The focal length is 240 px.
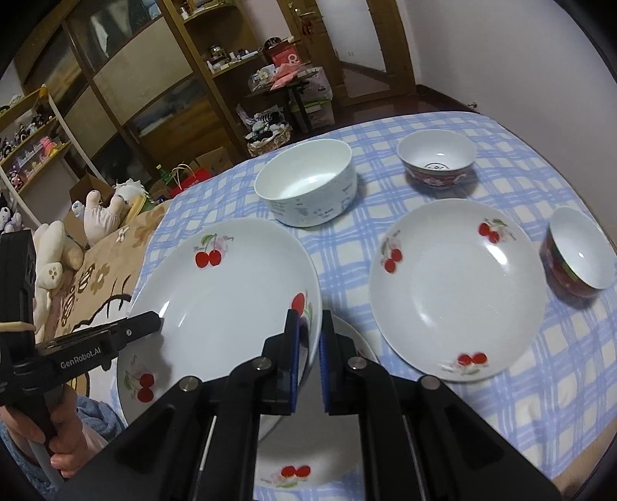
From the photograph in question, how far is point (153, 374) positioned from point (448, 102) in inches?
82.29

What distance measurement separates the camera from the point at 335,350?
0.287ft

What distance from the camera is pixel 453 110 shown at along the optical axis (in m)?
1.280

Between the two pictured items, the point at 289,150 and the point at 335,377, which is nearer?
the point at 335,377

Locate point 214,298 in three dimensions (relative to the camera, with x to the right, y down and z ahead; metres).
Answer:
(-0.074, 0.034, 0.179)

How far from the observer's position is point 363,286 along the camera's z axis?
246mm

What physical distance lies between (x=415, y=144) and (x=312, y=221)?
19.7 cm

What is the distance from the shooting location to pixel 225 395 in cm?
6.0

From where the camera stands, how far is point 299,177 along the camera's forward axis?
39.2 centimetres

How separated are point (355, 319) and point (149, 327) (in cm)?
19.4

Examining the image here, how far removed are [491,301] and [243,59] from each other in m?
1.554

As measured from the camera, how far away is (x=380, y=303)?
0.210 metres

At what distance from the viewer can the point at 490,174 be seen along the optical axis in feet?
0.872

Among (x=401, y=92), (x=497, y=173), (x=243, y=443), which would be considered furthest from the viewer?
(x=401, y=92)

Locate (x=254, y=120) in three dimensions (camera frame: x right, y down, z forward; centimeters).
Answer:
(-33.7, -85.5, 130.6)

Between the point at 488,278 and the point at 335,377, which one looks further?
the point at 488,278

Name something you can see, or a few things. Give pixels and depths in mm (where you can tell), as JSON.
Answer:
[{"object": "small red-patterned bowl", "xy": [436, 161], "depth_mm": 303}, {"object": "large white bowl", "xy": [305, 184]}]

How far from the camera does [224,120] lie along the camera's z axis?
120.6 centimetres
